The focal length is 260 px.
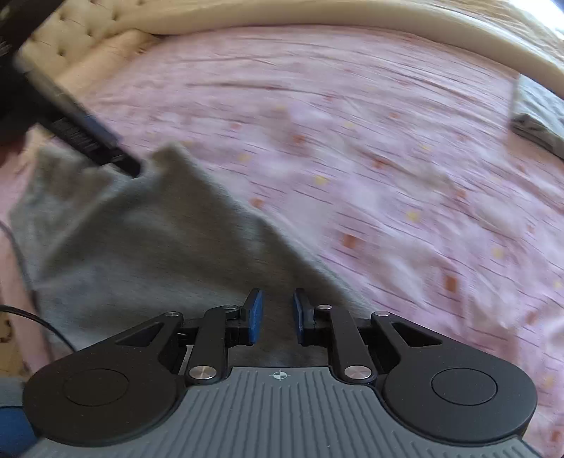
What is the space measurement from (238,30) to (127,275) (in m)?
0.663

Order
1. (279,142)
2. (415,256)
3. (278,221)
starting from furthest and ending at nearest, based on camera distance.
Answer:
(279,142), (278,221), (415,256)

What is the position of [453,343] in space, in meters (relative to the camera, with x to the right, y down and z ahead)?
(0.052, 0.032, 0.060)

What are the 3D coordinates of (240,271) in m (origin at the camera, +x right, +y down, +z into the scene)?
(-0.023, 0.022, 0.158)

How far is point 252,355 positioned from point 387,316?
8.4 cm

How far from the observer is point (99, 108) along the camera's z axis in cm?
43.4

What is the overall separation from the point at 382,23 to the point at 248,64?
0.353 metres

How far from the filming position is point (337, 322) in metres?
0.084

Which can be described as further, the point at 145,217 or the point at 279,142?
the point at 279,142

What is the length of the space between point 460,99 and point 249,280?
365 millimetres

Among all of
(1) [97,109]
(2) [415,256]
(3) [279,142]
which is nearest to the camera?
(2) [415,256]

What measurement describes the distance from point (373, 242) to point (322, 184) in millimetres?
69

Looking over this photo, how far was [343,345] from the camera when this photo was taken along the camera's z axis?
0.225 feet

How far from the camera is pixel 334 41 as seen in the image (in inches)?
15.61

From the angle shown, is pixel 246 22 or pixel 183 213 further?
pixel 246 22

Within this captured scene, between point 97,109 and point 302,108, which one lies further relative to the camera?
point 97,109

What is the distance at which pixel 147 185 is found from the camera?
0.195 metres

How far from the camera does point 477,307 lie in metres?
0.145

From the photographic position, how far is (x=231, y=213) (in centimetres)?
17.0

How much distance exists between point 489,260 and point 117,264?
0.296 m

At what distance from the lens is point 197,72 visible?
0.401 metres

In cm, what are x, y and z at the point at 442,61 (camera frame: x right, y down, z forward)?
(29.7, -31.5, 32.8)

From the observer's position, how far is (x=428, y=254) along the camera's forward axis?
174 millimetres
